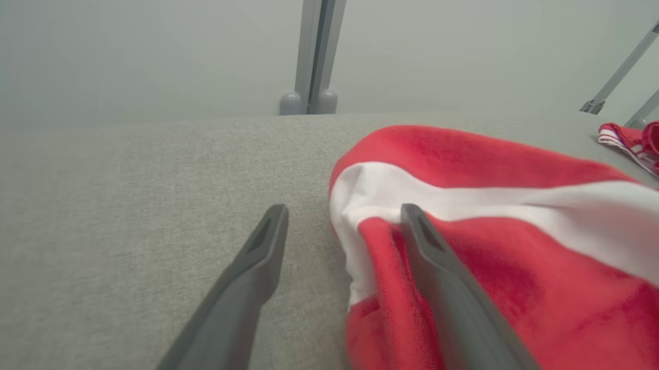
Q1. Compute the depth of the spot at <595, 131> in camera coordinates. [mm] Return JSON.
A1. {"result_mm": 356}

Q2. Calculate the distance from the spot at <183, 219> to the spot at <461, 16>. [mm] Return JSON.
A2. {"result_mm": 605}

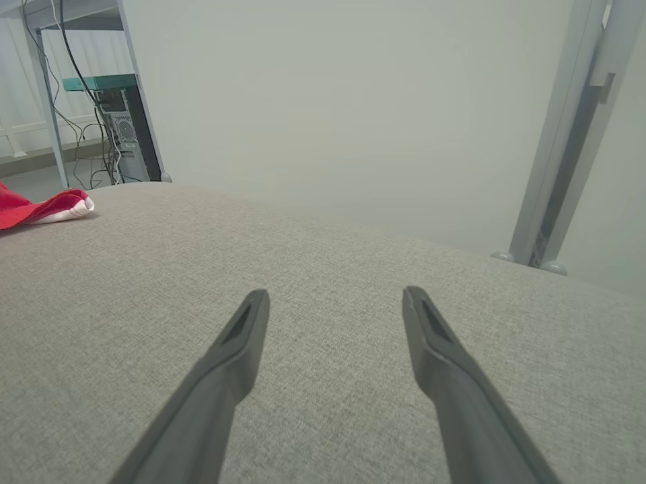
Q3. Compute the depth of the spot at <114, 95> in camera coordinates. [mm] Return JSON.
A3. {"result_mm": 1408}

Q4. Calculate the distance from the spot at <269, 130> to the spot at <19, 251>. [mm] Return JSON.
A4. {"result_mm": 522}

